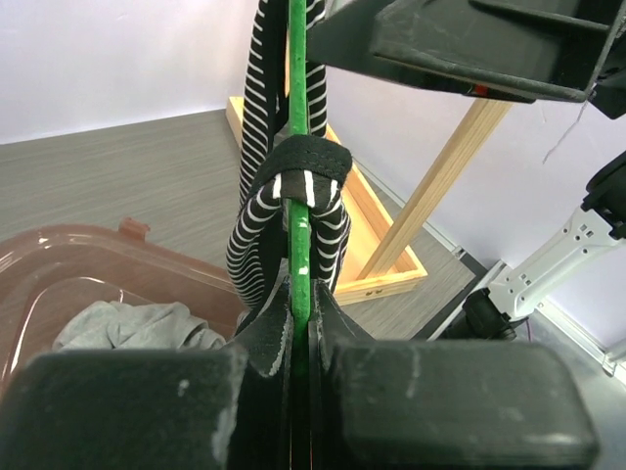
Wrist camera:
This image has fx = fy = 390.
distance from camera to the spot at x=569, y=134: 73 centimetres
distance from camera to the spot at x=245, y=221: 14 centimetres
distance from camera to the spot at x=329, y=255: 14 centimetres
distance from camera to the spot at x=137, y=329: 46 centimetres
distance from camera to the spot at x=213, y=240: 69 centimetres
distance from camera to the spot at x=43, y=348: 46 centimetres
